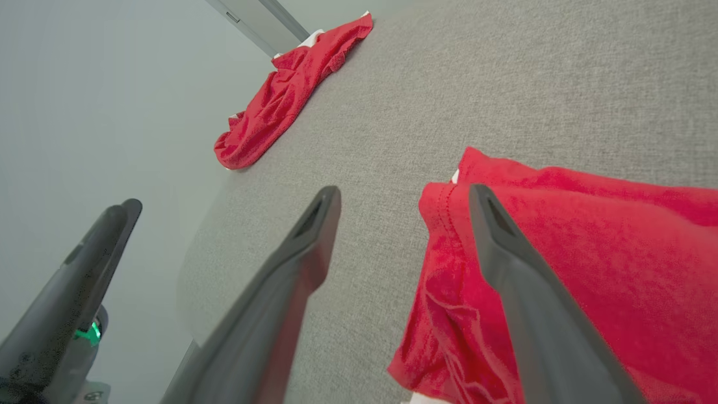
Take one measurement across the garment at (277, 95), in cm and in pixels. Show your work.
Actual span ≈ 25.2 cm
Endpoints: (220, 162), (337, 27)
Apparent span = √((337 − 220)² + (162 − 27)²) = 179 px
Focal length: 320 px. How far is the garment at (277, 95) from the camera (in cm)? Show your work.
Depth = focal length × actual span / apparent span = 320 × 25.2 / 179 = 45.1 cm
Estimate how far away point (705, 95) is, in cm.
14.2
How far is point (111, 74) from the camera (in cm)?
71.7
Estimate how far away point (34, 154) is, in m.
0.636
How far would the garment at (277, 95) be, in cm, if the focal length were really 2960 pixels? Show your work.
Depth = focal length × actual span / apparent span = 2960 × 25.2 / 179 = 416.7 cm
